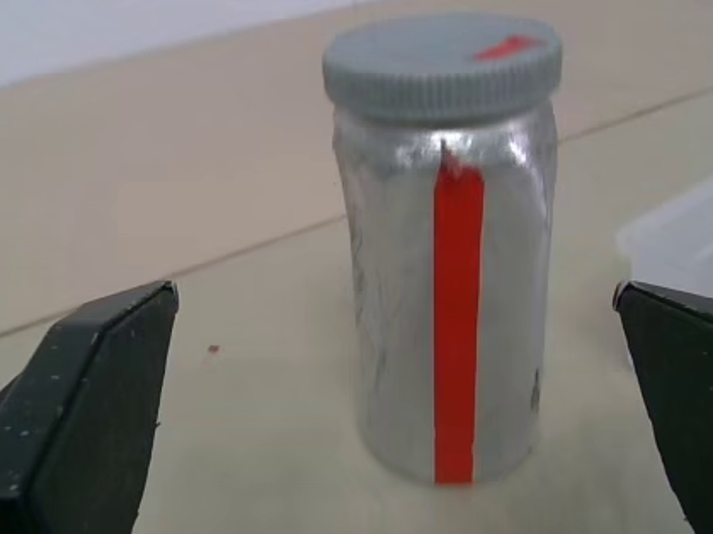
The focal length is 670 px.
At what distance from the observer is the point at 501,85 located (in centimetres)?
13.1

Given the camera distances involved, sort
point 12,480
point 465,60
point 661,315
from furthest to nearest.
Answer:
point 465,60 → point 661,315 → point 12,480

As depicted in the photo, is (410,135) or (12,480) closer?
(12,480)

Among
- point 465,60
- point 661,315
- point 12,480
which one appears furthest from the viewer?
point 465,60

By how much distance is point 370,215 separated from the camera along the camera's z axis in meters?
0.153

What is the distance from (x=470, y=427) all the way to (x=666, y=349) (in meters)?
0.084

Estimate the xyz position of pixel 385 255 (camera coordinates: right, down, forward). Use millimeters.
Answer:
(7, -3, 155)

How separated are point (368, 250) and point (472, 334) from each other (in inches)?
1.22

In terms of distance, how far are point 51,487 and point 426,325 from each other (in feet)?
0.350

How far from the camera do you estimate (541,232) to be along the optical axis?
15.2cm

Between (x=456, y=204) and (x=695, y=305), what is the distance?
6.2cm

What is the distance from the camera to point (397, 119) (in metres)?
0.136

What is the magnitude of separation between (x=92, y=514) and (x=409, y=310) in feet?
0.323

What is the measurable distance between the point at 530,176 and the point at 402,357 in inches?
2.09

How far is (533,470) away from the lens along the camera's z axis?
183 millimetres

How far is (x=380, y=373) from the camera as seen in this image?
0.563ft

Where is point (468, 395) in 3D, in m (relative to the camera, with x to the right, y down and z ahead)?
(0.027, 0.031, 0.163)

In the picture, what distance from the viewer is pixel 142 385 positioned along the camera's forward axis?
0.085 meters

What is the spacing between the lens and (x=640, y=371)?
9.9 cm

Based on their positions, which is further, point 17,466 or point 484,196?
point 484,196

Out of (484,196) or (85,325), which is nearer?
(85,325)

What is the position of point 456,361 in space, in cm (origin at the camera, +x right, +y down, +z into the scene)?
(2.4, 2.2, 15.9)

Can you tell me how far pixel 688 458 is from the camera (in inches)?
3.36
